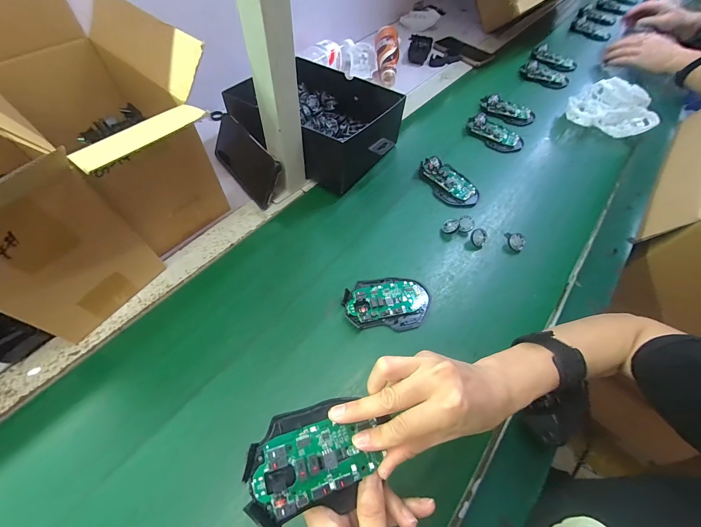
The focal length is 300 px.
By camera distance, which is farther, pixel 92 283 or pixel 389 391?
pixel 92 283

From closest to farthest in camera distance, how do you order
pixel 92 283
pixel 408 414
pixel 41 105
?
pixel 408 414, pixel 92 283, pixel 41 105

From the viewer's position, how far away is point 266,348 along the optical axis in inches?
14.21

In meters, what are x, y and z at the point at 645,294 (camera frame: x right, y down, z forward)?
(0.591, 0.061, 0.598)

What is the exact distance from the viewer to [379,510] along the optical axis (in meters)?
0.21

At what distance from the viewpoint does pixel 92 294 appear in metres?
0.34

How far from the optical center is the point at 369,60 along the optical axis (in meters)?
0.78

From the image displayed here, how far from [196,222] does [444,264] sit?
0.37 m

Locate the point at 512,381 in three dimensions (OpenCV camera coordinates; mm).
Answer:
(139, 101, 257)

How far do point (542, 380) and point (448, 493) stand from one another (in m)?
0.16

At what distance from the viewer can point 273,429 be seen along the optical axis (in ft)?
0.74

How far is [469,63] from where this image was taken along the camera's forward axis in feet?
2.84

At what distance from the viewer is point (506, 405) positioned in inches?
9.42

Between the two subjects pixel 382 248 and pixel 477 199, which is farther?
pixel 477 199

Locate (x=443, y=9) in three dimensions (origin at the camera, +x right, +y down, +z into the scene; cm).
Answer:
(35.2, -95.7, 112.7)

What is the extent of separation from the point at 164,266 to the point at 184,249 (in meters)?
0.04

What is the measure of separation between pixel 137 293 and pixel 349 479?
343 mm

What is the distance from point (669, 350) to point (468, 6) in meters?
1.23

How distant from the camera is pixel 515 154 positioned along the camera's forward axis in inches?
25.24

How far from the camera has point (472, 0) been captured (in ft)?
3.33

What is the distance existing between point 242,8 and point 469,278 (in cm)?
41.9

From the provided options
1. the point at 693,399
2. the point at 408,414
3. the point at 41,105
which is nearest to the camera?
the point at 408,414

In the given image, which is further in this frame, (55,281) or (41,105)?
(41,105)
